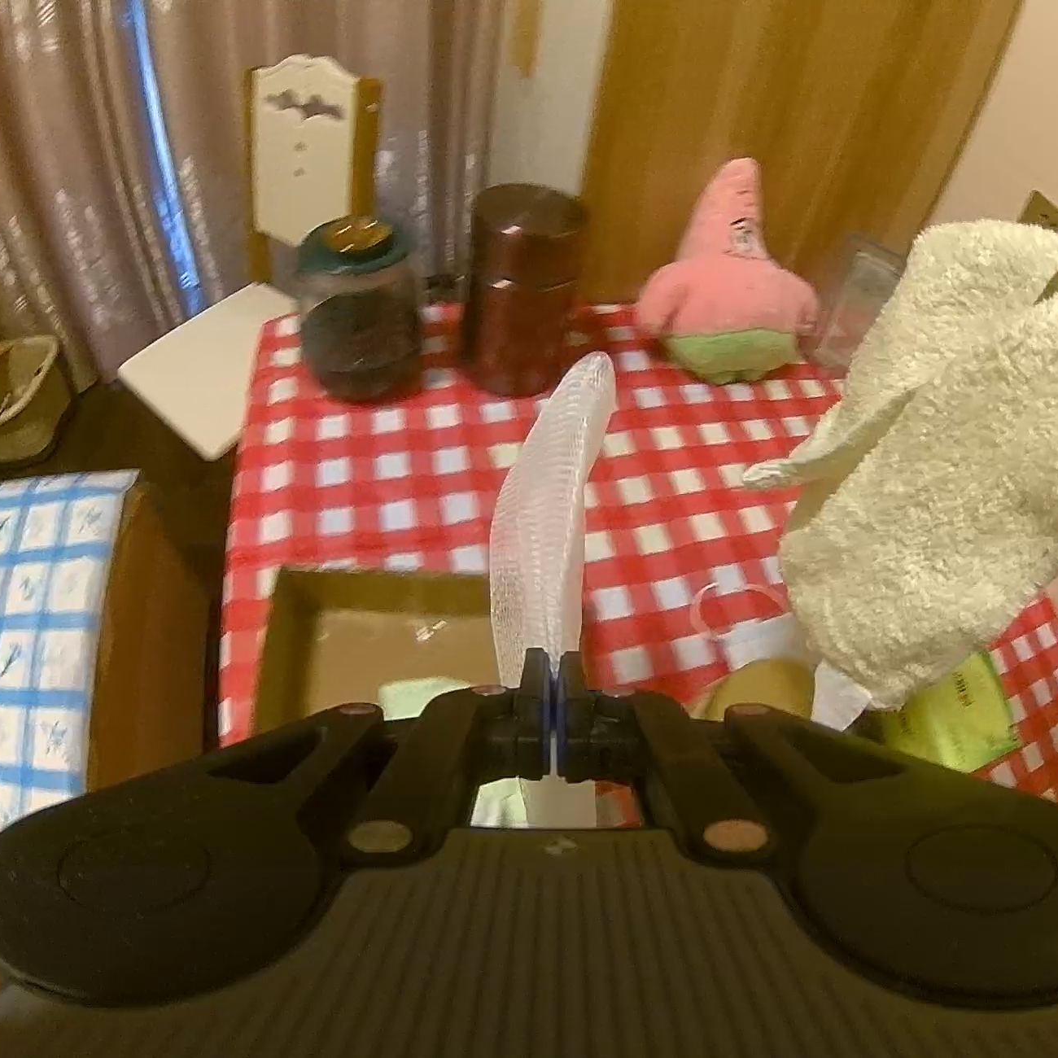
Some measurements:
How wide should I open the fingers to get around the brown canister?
About 10 cm
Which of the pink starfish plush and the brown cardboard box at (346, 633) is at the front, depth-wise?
The brown cardboard box
